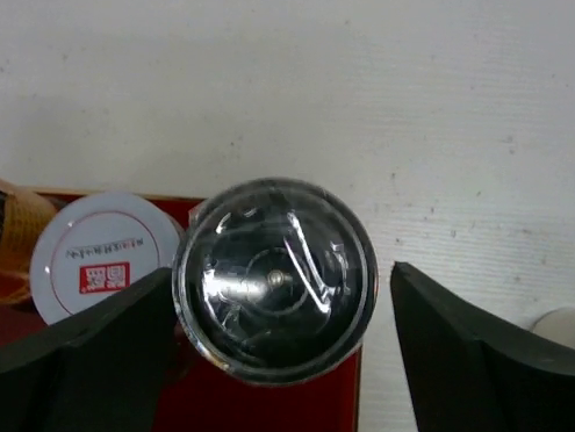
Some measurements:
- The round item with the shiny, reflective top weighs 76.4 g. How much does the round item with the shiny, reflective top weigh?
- 76.4 g
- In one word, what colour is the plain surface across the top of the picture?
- White
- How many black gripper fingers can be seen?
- There are two black gripper fingers.
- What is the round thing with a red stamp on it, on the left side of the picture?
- A white lid
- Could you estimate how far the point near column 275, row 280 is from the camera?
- The camera is 13.7 centimetres from the point near column 275, row 280.
